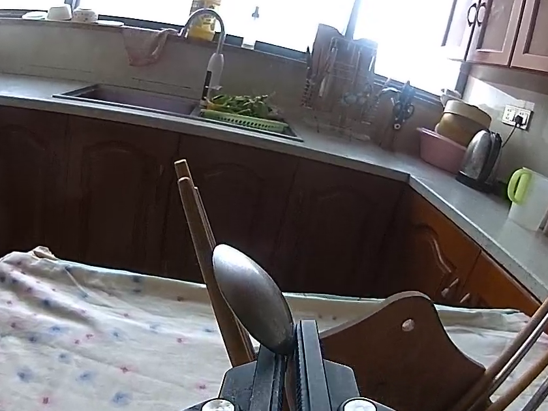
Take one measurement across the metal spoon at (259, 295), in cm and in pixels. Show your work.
True size ≈ 1.4 cm
Edge pixels: (233, 312), (277, 285)
Size in the image = sqrt((277 - 233)^2 + (312 - 285)^2) = 52 px
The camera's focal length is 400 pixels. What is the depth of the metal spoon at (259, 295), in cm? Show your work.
Distance from the camera = focal length * true size / size in the image = 400 * 1.4 / 52 = 10.8 cm
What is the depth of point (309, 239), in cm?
129.3
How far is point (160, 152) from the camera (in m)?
1.12
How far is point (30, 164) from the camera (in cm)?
106.2
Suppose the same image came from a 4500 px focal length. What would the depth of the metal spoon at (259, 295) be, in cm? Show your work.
Distance from the camera = focal length * true size / size in the image = 4500 * 1.4 / 52 = 121.2 cm
